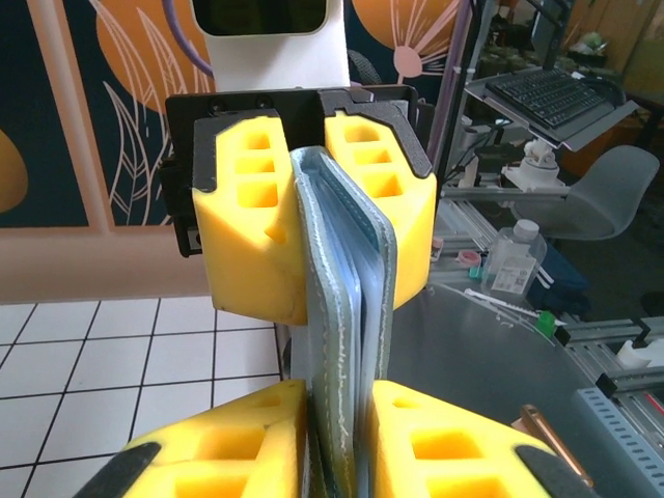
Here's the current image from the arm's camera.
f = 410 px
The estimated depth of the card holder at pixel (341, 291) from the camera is 6.8cm.
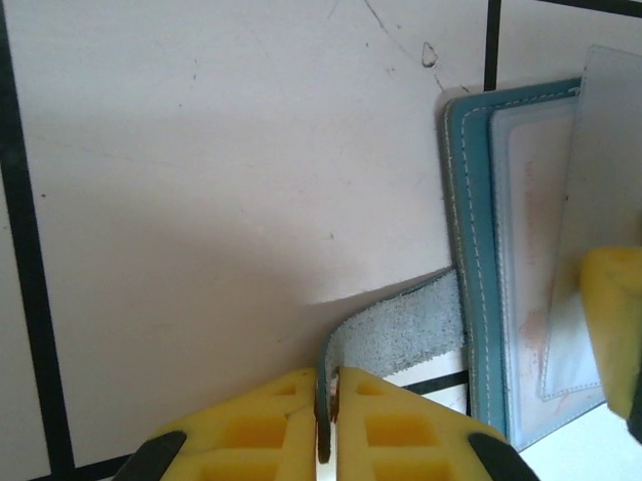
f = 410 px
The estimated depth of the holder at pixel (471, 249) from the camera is 10.2cm.
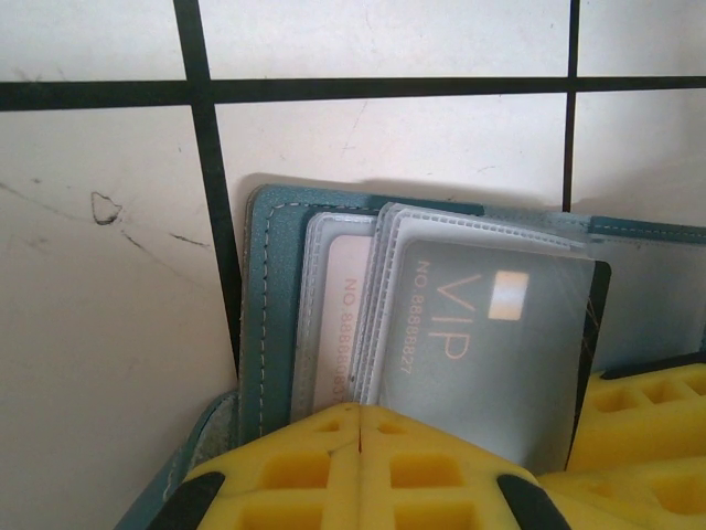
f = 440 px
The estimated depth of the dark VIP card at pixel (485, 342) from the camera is 10.1cm.
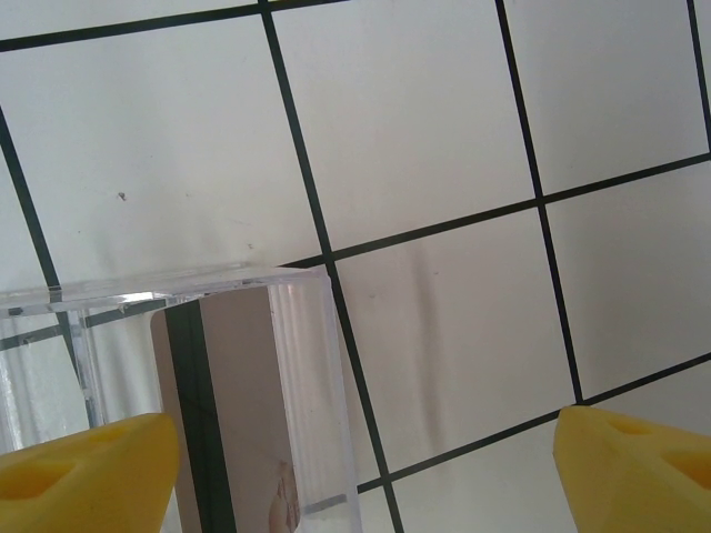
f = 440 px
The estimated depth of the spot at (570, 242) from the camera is 20.3cm.
